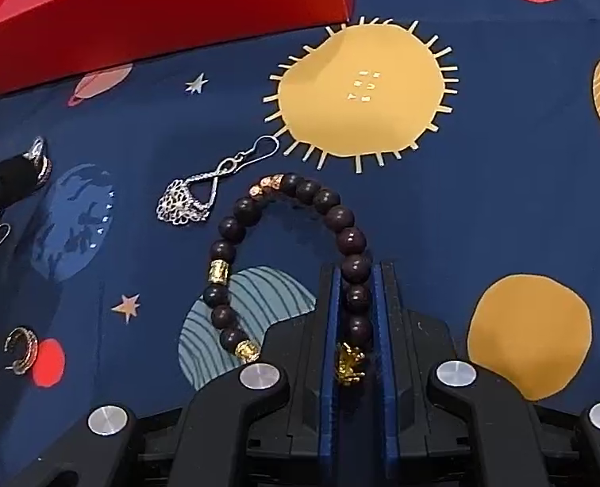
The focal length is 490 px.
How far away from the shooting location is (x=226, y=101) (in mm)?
189

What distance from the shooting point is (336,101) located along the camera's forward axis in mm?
171

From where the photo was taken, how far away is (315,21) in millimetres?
185

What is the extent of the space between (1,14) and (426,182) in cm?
29.5

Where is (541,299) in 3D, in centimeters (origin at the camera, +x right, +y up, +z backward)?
(6.5, -1.7, -12.3)

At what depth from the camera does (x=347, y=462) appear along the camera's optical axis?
0.12m

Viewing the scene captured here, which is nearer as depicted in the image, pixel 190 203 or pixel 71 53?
pixel 190 203

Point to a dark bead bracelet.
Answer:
(356, 301)

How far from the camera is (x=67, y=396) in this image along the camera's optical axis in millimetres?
160

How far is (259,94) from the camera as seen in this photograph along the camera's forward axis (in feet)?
0.61

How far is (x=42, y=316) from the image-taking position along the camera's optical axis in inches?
7.04

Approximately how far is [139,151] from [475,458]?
175 millimetres

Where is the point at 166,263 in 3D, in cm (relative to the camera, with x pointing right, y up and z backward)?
(-4.7, -0.8, -16.9)

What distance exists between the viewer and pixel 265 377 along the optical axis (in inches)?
3.14

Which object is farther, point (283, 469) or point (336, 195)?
point (336, 195)

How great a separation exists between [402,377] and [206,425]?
33 millimetres

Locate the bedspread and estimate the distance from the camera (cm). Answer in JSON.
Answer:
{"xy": [555, 8], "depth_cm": 15.7}

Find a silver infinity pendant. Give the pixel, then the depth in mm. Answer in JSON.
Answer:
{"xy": [205, 190], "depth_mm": 176}

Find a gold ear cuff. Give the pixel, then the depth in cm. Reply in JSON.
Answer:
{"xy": [28, 352], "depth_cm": 17.4}

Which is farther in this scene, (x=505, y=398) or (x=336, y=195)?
(x=336, y=195)

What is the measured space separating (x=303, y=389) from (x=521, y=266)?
0.260 ft
